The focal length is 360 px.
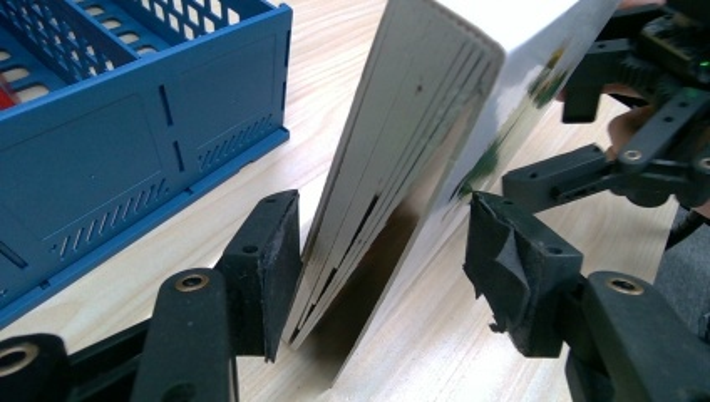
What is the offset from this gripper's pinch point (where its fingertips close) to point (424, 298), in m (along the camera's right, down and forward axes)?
(0.033, 0.051, 0.105)

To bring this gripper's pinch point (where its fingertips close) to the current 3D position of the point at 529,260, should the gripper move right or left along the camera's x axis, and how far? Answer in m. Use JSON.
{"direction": "right", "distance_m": 0.026}

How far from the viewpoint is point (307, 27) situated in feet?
1.20

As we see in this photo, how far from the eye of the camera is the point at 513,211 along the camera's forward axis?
8.8 cm

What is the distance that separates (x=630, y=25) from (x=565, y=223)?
0.14 m

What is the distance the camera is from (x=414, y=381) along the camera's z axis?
190 millimetres

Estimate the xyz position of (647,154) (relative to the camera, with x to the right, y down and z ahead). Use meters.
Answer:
(0.115, -0.018, 0.142)

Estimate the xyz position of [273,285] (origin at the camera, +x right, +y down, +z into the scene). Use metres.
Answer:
(-0.018, 0.018, 0.080)

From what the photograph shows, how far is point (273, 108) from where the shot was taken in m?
0.24

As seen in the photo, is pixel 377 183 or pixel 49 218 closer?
pixel 377 183

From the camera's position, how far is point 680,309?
3.482ft

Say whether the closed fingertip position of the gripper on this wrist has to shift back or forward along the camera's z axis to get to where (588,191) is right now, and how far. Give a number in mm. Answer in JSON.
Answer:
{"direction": "forward", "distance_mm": 40}

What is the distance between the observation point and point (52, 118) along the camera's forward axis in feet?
0.43

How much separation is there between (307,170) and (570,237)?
203 mm

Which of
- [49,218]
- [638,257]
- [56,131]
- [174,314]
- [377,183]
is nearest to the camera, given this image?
[174,314]

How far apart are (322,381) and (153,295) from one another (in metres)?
0.10

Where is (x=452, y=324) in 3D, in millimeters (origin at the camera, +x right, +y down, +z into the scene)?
(58, 72, 213)

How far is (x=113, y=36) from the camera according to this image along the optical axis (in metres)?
0.16

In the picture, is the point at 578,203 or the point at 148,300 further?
the point at 578,203

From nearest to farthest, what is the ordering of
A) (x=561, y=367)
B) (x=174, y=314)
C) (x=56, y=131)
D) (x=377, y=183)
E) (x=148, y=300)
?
(x=174, y=314) < (x=377, y=183) < (x=56, y=131) < (x=148, y=300) < (x=561, y=367)

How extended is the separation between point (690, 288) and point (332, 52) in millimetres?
1365

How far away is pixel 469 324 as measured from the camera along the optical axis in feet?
0.70

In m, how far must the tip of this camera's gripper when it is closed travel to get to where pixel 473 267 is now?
0.03

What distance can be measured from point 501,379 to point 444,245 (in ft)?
0.28

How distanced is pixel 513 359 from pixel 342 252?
0.16m

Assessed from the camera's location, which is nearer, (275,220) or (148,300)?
(275,220)

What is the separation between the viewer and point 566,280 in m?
0.07
